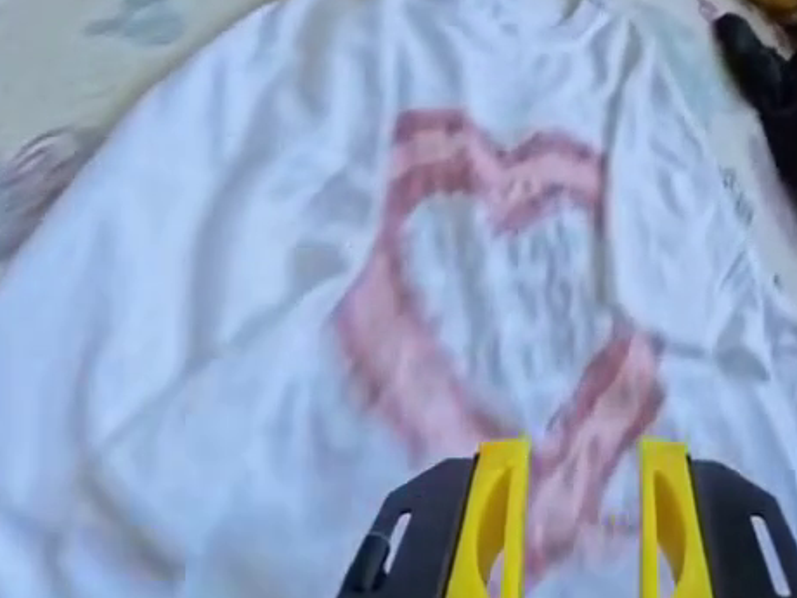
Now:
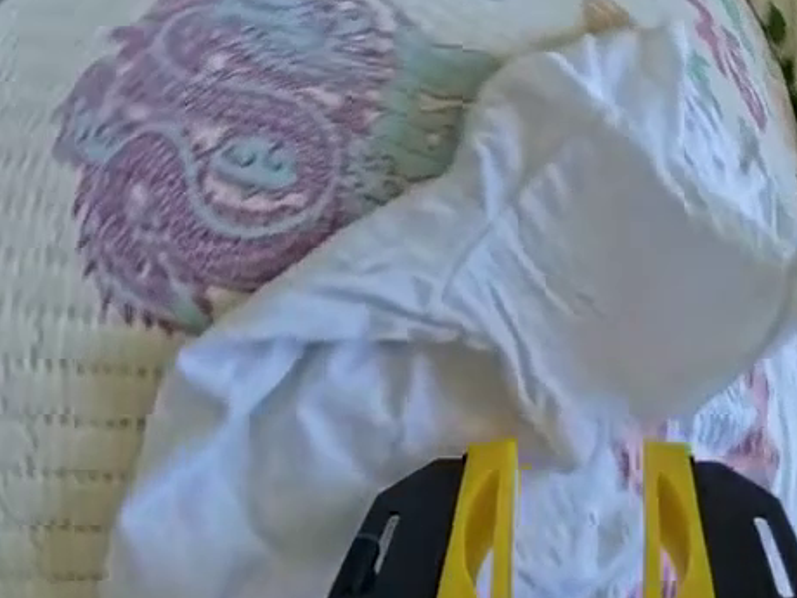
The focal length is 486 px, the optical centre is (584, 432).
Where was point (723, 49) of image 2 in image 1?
out of view
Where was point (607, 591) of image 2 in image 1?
hidden
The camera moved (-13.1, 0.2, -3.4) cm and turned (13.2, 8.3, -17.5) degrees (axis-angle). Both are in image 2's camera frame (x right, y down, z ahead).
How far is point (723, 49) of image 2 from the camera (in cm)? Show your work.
In image 1: out of view, so can't triangulate
Estimated depth ≈ 52.8 cm
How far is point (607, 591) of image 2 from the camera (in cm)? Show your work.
In image 1: hidden, so can't triangulate
Estimated depth ≈ 23.2 cm
